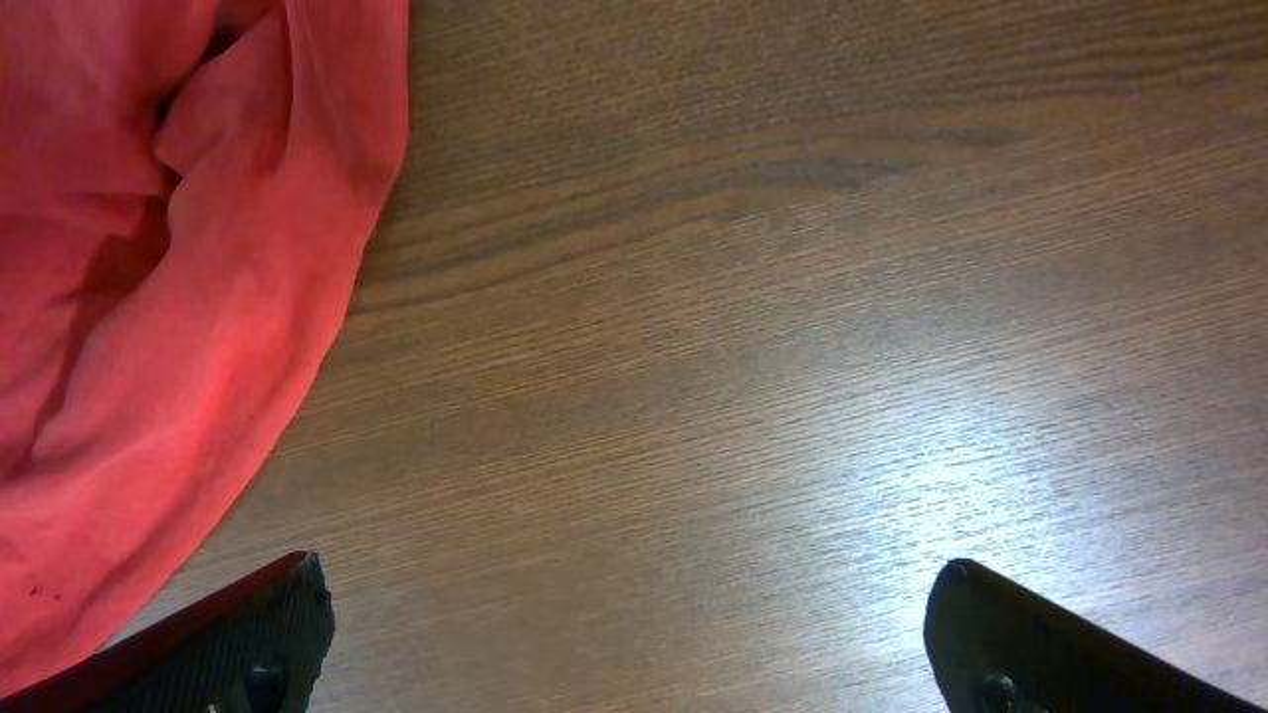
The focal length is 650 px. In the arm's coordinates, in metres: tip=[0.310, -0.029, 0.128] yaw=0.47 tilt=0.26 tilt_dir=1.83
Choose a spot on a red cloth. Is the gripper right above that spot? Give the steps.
Red cloth: pixel (191, 210)
Going straight down, the gripper lands at: (608, 382)
Gap right in the picture: about -0.136 m
Gap up in the picture: about 0.060 m
Picture right, in the arm's axes = (cos(yaw), sin(yaw)) = (cos(0.47), sin(0.47)) = (0.892, 0.453)
Picture up, in the arm's axes = (-sin(yaw), cos(yaw)) = (-0.453, 0.892)
Move = gap right * picture right + gap up * picture up = -0.136 * (0.892, 0.453) + 0.060 * (-0.453, 0.892) = (-0.148, -0.008) m
Target = tip + move = (0.310, -0.029) + (-0.148, -0.008) = (0.162, -0.037) m
Distance to move = sqrt((-0.148)^2 + (-0.008)^2) = 0.148 m
Lined up (within 0.02 m)? 0.148 >= 0.02, so no
